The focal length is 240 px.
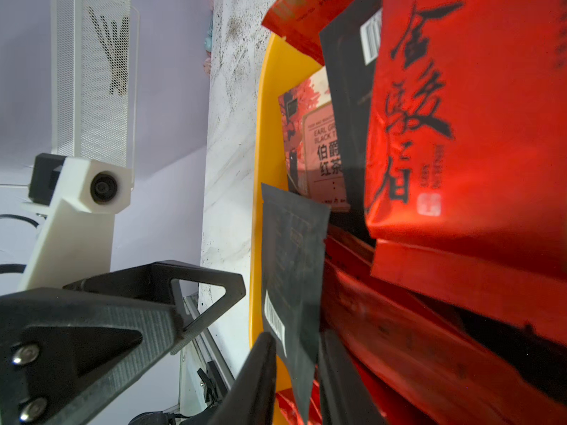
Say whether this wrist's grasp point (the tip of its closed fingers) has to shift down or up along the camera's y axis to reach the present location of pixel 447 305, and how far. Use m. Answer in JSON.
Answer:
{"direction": "up", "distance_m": 0.023}

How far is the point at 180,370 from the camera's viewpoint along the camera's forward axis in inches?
25.73

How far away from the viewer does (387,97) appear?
6.7 cm

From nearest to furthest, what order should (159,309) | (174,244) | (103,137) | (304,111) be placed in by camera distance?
(159,309), (304,111), (103,137), (174,244)

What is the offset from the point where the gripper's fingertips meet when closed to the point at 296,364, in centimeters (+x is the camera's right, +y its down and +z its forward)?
(0.1, 1.2, 0.8)

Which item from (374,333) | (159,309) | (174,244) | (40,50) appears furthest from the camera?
(174,244)

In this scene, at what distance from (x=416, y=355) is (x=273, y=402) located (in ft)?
0.160

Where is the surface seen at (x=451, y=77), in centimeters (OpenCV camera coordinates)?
(4.1, -3.0, 5.5)

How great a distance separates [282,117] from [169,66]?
494mm

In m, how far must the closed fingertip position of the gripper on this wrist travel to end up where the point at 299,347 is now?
0.007

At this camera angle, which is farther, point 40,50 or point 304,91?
point 40,50

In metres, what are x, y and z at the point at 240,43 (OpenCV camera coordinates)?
(-0.062, -0.232, 0.349)

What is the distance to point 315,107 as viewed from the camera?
0.393 feet

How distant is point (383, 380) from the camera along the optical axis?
8.2 centimetres

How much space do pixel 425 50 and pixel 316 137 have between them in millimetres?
65

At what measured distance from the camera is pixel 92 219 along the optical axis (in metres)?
0.169

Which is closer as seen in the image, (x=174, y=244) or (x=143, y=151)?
(x=143, y=151)

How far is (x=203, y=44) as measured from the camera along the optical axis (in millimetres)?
538

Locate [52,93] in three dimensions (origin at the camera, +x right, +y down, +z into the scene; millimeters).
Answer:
(-381, -184, 408)

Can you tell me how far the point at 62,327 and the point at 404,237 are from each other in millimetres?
153

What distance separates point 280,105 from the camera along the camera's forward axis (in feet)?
0.487

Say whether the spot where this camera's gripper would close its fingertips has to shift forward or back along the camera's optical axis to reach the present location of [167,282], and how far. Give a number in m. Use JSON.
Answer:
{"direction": "forward", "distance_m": 0.094}

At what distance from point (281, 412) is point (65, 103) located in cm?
52.6

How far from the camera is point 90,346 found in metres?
0.131

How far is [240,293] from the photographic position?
0.573 feet

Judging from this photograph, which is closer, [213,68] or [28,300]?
[28,300]

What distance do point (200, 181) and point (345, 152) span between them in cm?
53.2
